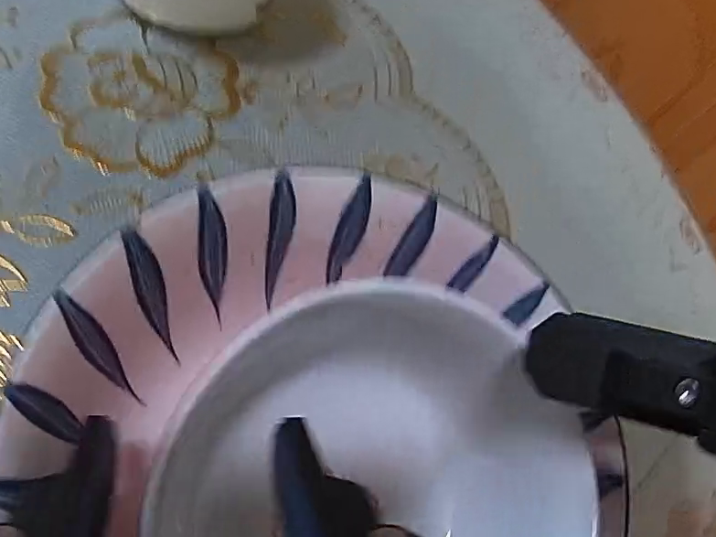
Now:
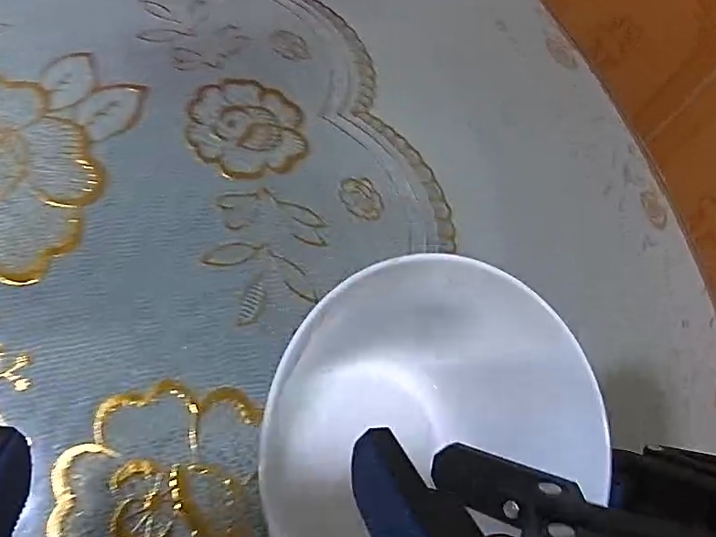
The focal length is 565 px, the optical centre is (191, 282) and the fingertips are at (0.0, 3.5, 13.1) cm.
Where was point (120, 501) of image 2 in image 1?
[93, 74]
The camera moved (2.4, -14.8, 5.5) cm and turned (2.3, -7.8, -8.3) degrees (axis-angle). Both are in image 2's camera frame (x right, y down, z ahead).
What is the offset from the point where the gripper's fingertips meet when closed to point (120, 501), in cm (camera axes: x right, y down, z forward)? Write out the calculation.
Match in image 1: (93, 74)
Lens distortion: small
With the camera's turn undone = (93, 74) rotated by (-2.3, 7.8, 8.3) degrees = (200, 95)
Disparity in y = 95 − 501 = -406 px
Pixels from centre = 95 − 282 = -187 px
Depth = (focal length × move down − pixels from centre × move ahead) ÷ disparity = (565 × (-14.8) − (-187) × 5.5) ÷ (-406) = (-8362 − (-1028.5)) ÷ (-406) = -7333.5 ÷ (-406) = 18.1 cm
Right of the camera ≈ -2.4 cm
Down from the camera ≈ 7.5 cm
Offset = (right, down, depth) − fingertips = (-2.4, 7.5, 18.1) − (0.0, 3.5, 13.1) = (-2.4, 4.0, 5.0) cm
Between the fingers? no
